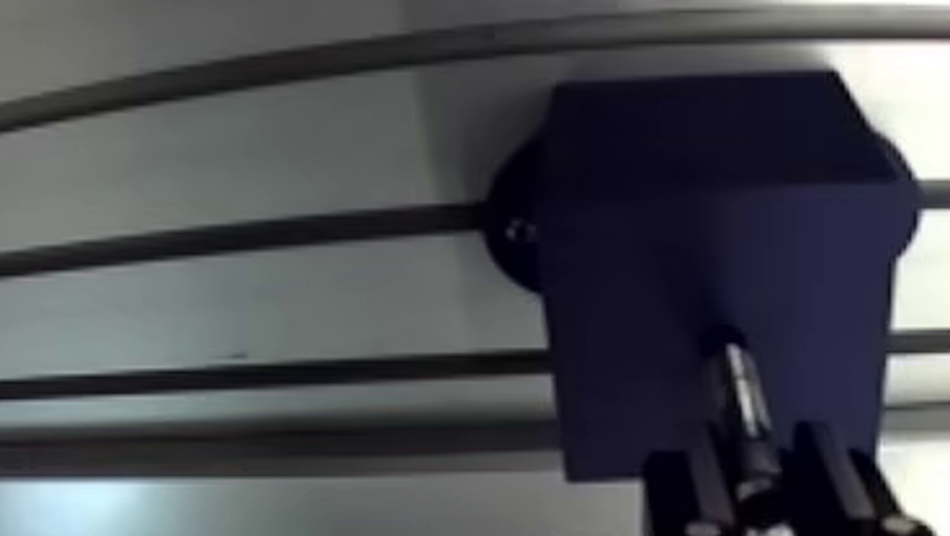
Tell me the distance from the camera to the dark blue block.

About 193 mm.

